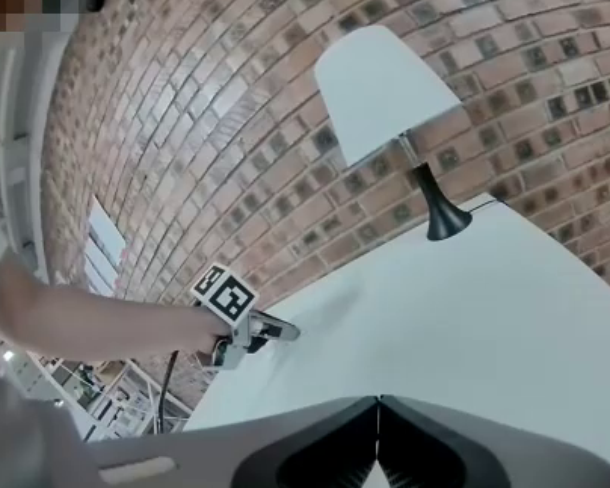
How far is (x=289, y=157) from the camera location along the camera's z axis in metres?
0.576

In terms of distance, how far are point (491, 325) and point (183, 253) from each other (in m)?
0.950

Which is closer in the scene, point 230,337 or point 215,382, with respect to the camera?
point 230,337

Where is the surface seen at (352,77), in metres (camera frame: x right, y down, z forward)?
(0.053, -0.244, 0.302)

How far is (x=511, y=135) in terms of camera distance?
346mm

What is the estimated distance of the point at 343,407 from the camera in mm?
81

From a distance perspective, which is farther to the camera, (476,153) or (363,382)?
(476,153)

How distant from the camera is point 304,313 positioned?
1.728ft

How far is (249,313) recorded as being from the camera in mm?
370

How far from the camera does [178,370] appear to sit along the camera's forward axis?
4.770 feet

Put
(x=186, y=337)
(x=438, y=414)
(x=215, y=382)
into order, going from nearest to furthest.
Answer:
(x=438, y=414)
(x=186, y=337)
(x=215, y=382)

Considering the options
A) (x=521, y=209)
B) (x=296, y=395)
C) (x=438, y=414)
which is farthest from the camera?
(x=521, y=209)

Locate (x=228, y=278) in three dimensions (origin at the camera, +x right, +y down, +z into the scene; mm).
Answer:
(-116, 49, 352)

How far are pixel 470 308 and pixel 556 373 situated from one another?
116 mm

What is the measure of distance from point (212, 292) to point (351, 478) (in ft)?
1.023

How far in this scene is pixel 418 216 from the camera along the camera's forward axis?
1.641 ft

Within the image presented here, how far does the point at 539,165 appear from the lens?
331 mm

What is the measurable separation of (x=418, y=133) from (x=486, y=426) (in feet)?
1.730

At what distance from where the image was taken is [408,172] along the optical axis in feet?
1.560

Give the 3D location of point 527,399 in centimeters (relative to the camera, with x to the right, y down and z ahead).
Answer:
(14.2, 10.2, 8.0)

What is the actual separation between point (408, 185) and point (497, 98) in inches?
10.91

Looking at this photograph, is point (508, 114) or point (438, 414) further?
point (508, 114)

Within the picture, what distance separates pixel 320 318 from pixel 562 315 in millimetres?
394
